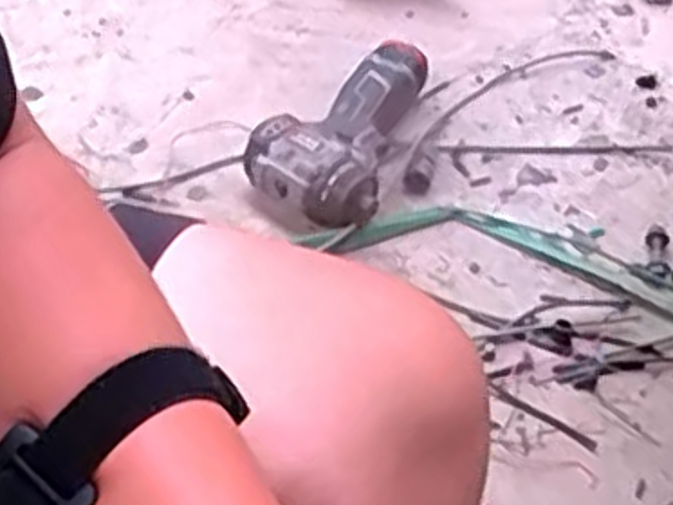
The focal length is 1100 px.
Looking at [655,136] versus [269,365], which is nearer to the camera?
[269,365]

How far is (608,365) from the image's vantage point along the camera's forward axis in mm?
793

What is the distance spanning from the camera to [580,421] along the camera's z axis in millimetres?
760

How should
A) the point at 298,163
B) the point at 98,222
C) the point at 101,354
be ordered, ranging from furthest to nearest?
the point at 298,163 → the point at 98,222 → the point at 101,354

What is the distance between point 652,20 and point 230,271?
0.804 meters

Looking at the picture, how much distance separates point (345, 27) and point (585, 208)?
1.058 ft

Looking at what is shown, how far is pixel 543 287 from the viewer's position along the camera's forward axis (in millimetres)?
846

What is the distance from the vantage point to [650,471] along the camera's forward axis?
733 millimetres

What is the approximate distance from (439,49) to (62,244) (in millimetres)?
755

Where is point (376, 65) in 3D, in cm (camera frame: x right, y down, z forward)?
(3.5, -16.3, 95.3)

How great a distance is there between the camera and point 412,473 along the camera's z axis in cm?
44.6

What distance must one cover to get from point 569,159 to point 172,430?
26.84 inches

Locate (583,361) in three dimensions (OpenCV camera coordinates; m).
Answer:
(0.176, 0.077, 0.795)

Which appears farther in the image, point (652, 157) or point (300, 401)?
point (652, 157)

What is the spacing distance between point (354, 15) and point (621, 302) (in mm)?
439

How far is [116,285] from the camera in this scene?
14.75 inches

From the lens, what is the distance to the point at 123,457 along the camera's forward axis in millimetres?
339

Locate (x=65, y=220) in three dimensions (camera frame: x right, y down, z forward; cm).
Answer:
(-9.4, -1.1, 38.0)

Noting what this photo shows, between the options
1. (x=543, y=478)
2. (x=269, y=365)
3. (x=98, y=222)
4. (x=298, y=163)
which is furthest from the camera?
(x=298, y=163)

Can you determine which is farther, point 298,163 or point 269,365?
point 298,163

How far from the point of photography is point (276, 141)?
0.870 metres

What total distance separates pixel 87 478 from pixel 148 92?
71.0 centimetres

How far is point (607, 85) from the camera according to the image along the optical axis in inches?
41.43
